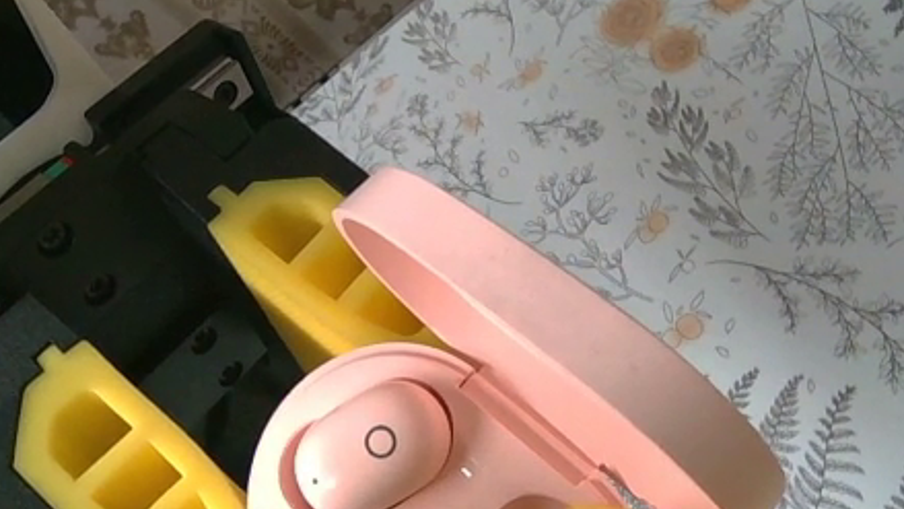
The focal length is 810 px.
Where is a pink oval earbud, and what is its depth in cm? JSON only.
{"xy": [379, 446], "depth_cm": 10.2}
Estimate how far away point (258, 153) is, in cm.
14.0
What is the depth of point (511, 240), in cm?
7.8
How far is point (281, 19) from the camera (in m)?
0.64
